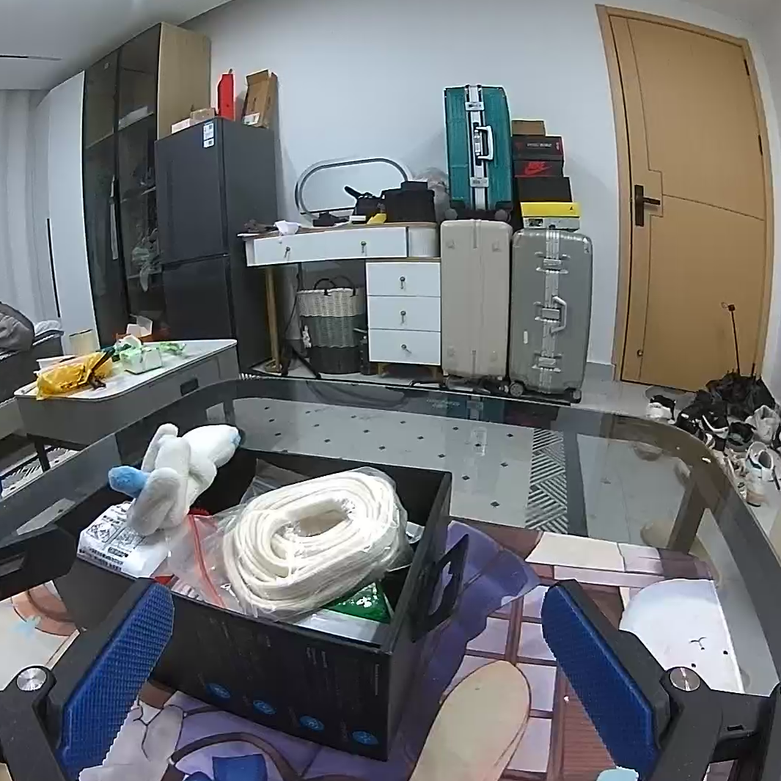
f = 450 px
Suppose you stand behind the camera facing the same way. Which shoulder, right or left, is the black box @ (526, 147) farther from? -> Left.
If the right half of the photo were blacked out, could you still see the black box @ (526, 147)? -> No.
